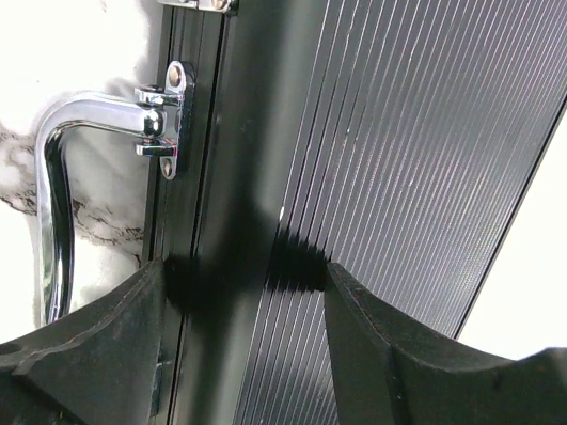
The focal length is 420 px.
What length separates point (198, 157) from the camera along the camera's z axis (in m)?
0.120

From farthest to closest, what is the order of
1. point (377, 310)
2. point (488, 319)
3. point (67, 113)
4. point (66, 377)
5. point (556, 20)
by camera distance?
point (488, 319) > point (556, 20) > point (67, 113) > point (377, 310) > point (66, 377)

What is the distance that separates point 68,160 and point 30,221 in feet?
0.079

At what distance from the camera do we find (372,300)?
104 mm

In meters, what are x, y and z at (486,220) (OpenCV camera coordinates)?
(0.107, 0.004, 0.224)

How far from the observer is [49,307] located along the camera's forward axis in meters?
0.145

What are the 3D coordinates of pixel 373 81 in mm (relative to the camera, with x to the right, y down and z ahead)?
(26, -38, 123)

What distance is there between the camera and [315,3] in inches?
3.91

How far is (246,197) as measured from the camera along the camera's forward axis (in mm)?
114

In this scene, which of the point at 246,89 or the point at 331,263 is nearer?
the point at 246,89

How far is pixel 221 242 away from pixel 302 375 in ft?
0.243

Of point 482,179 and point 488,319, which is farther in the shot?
point 488,319

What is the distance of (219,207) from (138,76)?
0.184ft

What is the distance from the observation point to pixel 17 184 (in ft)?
0.415

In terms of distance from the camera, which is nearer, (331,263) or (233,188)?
(233,188)

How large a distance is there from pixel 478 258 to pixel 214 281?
0.174m

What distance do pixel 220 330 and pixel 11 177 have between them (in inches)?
3.16

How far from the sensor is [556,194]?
49.3 centimetres

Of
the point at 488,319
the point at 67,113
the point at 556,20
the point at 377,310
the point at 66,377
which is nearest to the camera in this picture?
the point at 66,377

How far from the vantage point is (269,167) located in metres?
0.111

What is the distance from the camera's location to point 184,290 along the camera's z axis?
0.136 metres

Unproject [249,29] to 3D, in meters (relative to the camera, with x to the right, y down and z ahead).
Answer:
(-0.008, -0.044, 0.101)

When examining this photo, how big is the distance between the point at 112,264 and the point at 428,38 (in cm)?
13.8
